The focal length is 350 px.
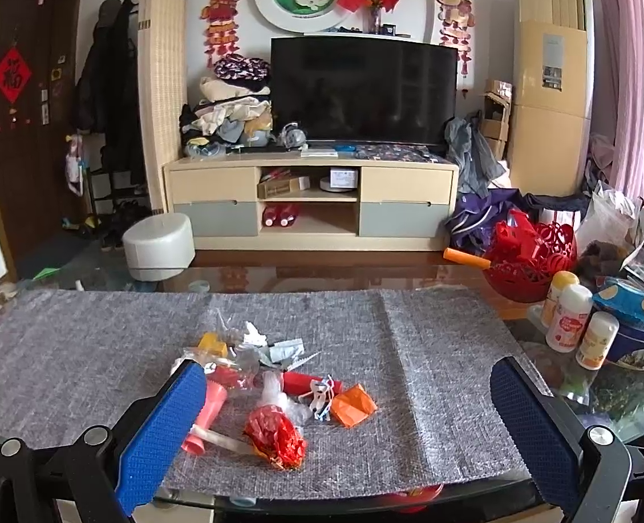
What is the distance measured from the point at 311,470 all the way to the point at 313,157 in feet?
5.11

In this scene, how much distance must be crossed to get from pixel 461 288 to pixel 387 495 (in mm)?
458

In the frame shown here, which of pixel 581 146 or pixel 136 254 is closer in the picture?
pixel 136 254

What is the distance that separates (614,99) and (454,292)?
6.134 feet

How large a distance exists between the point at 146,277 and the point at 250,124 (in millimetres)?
1001

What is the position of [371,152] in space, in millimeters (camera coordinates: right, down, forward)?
(251, -569, 1760)

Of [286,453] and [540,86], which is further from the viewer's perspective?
[540,86]

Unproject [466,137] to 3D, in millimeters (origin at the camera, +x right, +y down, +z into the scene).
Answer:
(801, -698, 1762)

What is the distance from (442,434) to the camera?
350mm

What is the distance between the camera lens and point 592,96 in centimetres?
140.8

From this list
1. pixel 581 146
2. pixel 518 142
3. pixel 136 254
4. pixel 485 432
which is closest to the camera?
pixel 485 432

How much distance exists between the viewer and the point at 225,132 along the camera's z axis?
1.79m

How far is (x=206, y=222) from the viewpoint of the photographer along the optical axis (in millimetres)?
1750

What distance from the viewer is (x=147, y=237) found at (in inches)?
53.81

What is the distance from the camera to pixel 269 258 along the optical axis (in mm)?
1740

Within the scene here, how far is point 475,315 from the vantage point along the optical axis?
568mm

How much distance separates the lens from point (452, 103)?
6.090 ft
